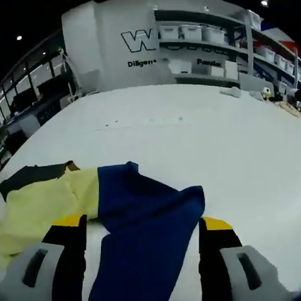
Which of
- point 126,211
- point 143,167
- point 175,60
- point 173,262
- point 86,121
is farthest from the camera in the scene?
point 175,60

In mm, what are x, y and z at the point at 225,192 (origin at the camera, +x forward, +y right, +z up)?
(182, 124, -66)

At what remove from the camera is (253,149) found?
0.252 metres

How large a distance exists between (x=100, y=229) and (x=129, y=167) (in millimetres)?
102

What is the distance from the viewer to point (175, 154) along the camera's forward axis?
0.869 feet

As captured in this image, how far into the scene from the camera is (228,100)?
0.548 m

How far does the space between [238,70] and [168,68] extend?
1.554 metres

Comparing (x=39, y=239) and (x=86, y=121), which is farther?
(x=86, y=121)

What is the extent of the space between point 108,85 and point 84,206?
265.8 centimetres

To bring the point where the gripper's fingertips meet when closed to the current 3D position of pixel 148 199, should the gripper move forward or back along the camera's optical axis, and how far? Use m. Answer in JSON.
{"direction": "forward", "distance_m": 0.048}

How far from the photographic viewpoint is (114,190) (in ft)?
0.564

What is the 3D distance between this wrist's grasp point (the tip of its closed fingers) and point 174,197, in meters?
0.044

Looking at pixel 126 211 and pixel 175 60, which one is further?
pixel 175 60

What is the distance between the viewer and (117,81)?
2278 mm

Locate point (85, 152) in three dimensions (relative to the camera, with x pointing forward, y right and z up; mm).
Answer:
(301, -160, -3)

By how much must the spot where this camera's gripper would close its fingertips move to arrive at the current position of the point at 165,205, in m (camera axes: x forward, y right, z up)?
(0.033, 0.018, -0.008)

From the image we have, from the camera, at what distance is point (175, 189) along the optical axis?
18.5 centimetres

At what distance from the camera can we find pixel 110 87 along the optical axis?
2337 mm

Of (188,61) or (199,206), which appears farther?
(188,61)

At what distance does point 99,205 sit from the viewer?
0.154 m

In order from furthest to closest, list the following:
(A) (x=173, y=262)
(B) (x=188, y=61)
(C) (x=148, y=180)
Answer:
(B) (x=188, y=61) → (C) (x=148, y=180) → (A) (x=173, y=262)

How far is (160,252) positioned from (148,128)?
11.81 inches

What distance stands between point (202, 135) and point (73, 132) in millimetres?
408

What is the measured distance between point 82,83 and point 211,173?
2.387 metres

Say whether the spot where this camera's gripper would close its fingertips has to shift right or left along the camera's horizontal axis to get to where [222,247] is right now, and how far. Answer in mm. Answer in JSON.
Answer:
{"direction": "right", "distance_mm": 45}

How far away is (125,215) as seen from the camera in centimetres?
15.6

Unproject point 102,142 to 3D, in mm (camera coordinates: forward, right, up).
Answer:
(326, -125, 21)
